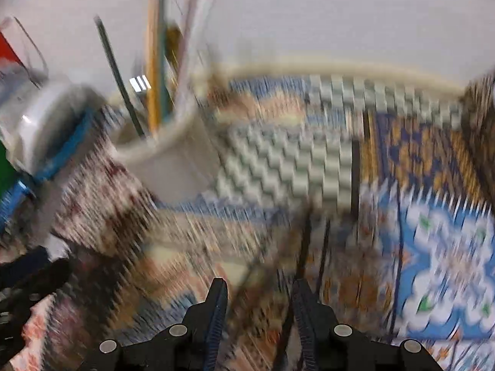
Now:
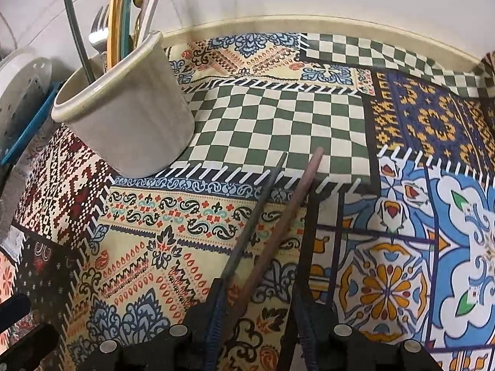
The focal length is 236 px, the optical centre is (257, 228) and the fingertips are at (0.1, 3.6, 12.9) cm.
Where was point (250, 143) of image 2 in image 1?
[262, 180]
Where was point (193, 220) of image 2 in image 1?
[222, 239]
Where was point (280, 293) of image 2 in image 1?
[282, 292]
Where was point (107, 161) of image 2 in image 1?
[148, 189]
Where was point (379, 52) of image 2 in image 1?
[371, 91]
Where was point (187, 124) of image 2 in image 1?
[214, 162]
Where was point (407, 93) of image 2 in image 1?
[392, 133]
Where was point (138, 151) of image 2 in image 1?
[177, 185]
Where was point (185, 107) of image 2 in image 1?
[212, 147]
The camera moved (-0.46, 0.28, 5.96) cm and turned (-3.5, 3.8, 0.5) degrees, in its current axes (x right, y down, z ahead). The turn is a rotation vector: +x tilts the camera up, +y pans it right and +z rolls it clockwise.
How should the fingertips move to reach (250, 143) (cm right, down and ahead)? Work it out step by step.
Match in image 1: (262, 180)
Lens distortion: too large to triangulate
Depth by eye ≈ 16.3 cm
Right of the camera ≈ -0.5 cm
Down from the camera ≈ -6.2 cm
From the fingertips = (right, down, depth) − fingertips = (-0.5, -6.2, 16.3) − (0.1, 3.6, 12.9) = (-0.6, -9.8, 3.4) cm
Would closing now pinch that exact spot? no
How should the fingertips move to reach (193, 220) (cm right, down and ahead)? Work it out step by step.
Match in image 1: (222, 239)
Lens distortion: small
Without the rotation = (222, 239) rotated by (3.5, -3.8, -0.5) degrees = (206, 225)
Parallax in x = 206 − 193 = 13 px
Pixels from centre = 206 − 257 = -51 px
Depth = (focal length × move right − pixels from centre × move ahead) / parallax = (236 × (-0.46) − (-51) × 5.96) / 13 = (-108.56 − (-303.96)) / 13 = 195.4 / 13 = 15.0 cm
Right of the camera = (x − centre x) × depth / focal length = (193 − 257) × 15.0 / 236 = -4.1 cm
Down from the camera = (y − centre y) × depth / focal length = (220 − 228) × 15.0 / 236 = -0.5 cm
From the fingertips = (right, down, depth) − fingertips = (-4.1, -0.5, 15.0) − (0.1, 3.6, 12.9) = (-4.2, -4.1, 2.1) cm
Would closing now pinch that exact spot? no
